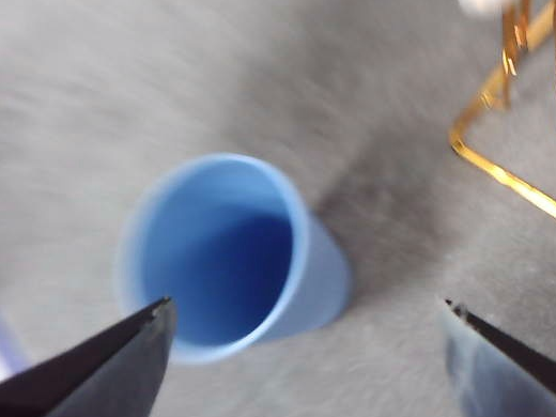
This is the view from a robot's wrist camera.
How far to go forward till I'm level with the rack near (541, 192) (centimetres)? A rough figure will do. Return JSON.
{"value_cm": 13}
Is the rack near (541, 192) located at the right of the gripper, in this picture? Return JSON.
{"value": true}
